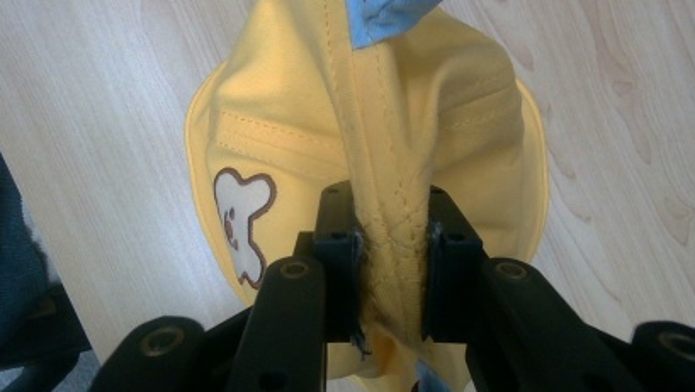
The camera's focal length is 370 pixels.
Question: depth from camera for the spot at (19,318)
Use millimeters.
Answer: 315 mm

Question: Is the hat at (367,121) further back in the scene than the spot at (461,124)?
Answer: No

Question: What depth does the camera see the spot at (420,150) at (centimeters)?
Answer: 8.5 cm

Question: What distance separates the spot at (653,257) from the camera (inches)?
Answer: 10.8 in

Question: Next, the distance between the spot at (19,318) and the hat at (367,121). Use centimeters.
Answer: 39.1 cm

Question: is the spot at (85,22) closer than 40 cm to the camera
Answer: Yes

